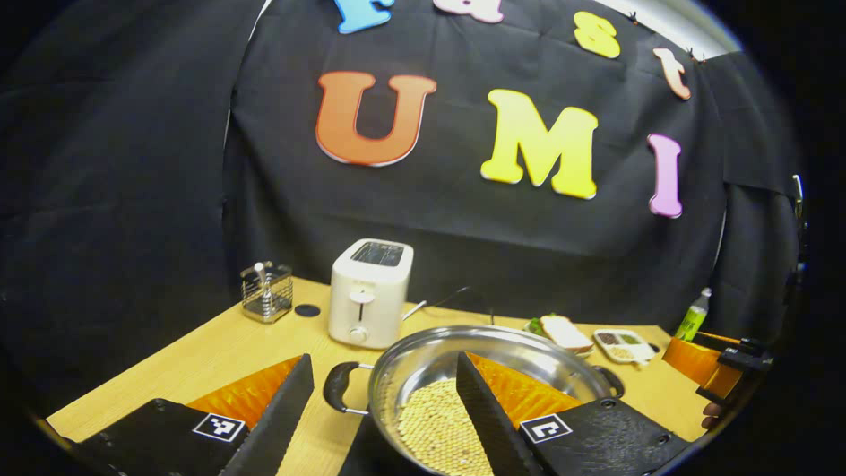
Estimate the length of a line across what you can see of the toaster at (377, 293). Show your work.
Real size: about 12.1 cm
Edge pixels: (331, 286), (405, 298)
Size in pixels = sqrt((405 - 331)^2 + (298 - 286)^2) = 75 px
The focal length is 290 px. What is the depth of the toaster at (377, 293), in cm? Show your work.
Distance from the camera = focal length * real size / size in pixels = 290 * 12.1 / 75 = 46.8 cm
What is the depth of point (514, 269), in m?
0.710
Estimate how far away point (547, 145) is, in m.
0.639
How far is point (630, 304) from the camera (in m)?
0.607
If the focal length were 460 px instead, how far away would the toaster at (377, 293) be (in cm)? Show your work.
Distance from the camera = focal length * real size / size in pixels = 460 * 12.1 / 75 = 74.2 cm
